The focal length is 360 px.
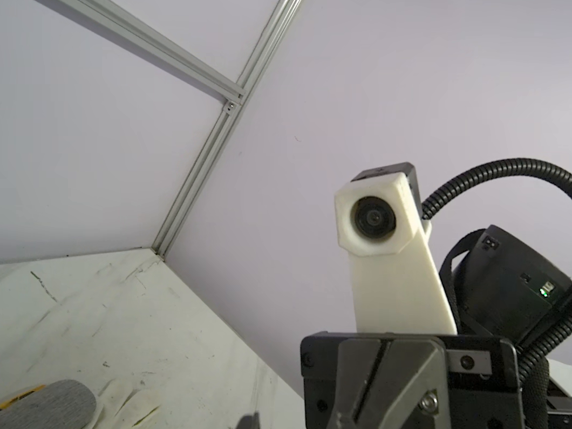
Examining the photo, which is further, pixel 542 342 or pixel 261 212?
pixel 261 212

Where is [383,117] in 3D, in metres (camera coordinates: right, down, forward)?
(0.189, -0.173, 0.701)

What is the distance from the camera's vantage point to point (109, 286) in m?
0.666

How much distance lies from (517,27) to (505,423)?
26.32 inches

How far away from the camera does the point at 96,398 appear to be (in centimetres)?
46.2

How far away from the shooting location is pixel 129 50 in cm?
56.5

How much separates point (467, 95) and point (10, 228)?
30.71 inches

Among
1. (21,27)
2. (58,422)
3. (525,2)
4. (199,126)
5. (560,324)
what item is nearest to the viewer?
(560,324)

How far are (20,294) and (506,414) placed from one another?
0.622 m

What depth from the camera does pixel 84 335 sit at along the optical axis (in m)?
0.545

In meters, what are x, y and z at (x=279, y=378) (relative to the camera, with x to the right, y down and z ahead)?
(-0.011, 0.308, 0.719)

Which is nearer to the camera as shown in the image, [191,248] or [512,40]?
[512,40]

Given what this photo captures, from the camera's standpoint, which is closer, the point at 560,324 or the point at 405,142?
the point at 560,324

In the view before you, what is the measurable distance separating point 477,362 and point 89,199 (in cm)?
67.3

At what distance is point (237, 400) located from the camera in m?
0.604

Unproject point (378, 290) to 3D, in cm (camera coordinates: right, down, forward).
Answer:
(4.7, 3.6, 18.0)

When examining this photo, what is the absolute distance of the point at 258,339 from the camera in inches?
32.03

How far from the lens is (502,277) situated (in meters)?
0.215

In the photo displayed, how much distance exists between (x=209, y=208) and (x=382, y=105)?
1.436 feet

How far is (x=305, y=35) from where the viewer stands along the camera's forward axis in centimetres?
75.9

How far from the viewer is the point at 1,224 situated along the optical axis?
0.564m

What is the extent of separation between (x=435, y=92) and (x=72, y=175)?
64.1 centimetres

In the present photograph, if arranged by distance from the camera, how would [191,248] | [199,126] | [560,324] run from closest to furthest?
[560,324]
[199,126]
[191,248]
